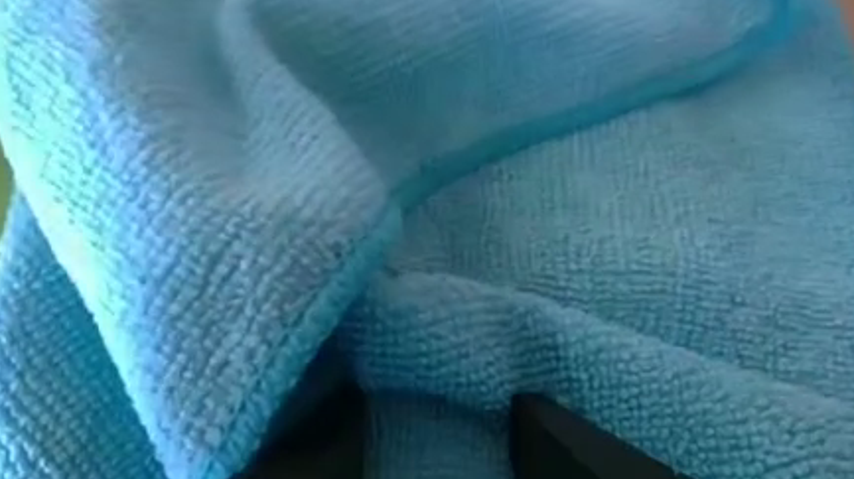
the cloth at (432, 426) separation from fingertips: 7 millimetres.
